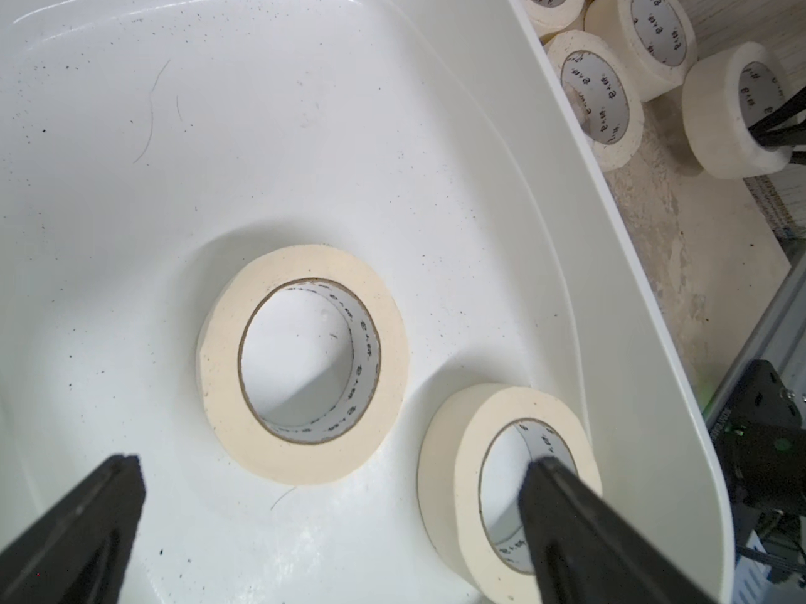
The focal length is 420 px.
If the art tape roll seen at (x=315, y=451) and the removed roll seen at (x=600, y=91) were lined up directly in front of the lens without changing how far each is from it, which would be at least partly hidden, the removed roll seen at (x=600, y=91) or the art tape roll seen at (x=315, y=451)? -> the removed roll
To wedge a folded napkin into the gap between the art tape roll seen at (x=315, y=451) and the removed roll seen at (x=600, y=91), which side of the removed roll seen at (x=600, y=91) should it go against, from the camera's view: right or left? -> left
After exchanging the positions of the art tape roll seen at (x=315, y=451) and the removed roll seen at (x=600, y=91), would the camera see the removed roll seen at (x=600, y=91) as the nearer of the two? -> yes
Working right-to-left across the frame, which of the art tape roll seen at (x=315, y=451) and the removed roll seen at (x=600, y=91) gets handled last, the art tape roll seen at (x=315, y=451) or the removed roll seen at (x=600, y=91)? -> the art tape roll
